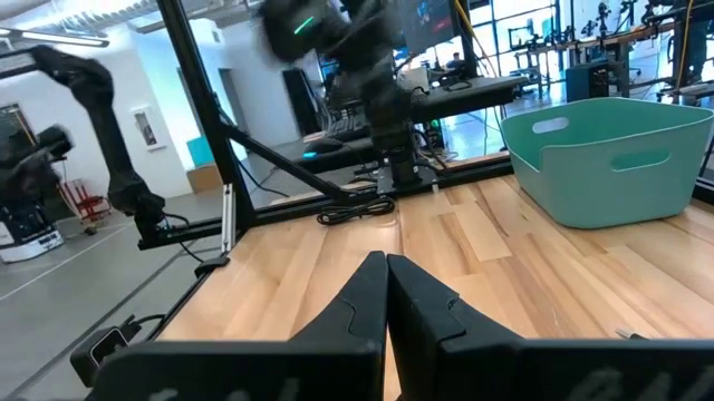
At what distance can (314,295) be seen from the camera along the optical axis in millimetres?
471

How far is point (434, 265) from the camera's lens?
0.47 metres

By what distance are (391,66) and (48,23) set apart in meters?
4.88

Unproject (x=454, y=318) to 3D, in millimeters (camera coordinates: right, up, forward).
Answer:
(18, -21, 67)

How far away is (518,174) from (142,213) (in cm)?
76.8

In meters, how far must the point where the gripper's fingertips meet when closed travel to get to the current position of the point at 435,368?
0.05

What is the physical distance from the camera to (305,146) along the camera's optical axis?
110.9 cm

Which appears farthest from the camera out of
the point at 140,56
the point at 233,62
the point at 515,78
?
the point at 233,62

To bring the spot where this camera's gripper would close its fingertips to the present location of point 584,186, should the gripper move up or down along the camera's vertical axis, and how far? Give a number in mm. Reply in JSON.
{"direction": "up", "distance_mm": 38}

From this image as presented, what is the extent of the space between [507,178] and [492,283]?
1.098 feet

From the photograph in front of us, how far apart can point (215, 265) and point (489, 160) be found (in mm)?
566

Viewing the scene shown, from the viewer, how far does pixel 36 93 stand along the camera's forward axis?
13.701ft

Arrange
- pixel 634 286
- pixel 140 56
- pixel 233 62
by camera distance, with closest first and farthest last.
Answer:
pixel 634 286 < pixel 140 56 < pixel 233 62

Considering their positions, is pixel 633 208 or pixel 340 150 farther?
pixel 340 150

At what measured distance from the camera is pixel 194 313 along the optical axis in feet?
1.65

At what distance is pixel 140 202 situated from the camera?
78.5cm

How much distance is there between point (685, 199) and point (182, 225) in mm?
896

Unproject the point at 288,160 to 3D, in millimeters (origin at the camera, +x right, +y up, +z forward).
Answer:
(-135, 85, 737)

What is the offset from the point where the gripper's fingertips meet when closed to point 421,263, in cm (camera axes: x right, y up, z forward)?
(7.7, -6.1, 37.2)

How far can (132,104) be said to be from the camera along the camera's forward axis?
4.40 m

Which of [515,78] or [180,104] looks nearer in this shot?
[515,78]

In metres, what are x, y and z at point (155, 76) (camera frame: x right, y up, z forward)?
(-2.458, 1.566, 4.451)

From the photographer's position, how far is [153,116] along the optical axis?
14.782 ft

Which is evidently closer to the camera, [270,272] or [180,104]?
[270,272]

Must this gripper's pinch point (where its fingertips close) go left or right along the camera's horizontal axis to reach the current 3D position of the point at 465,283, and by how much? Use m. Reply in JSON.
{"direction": "right", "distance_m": 0.116}

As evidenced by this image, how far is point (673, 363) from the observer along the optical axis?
1.41 inches

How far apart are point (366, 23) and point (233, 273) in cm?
42.4
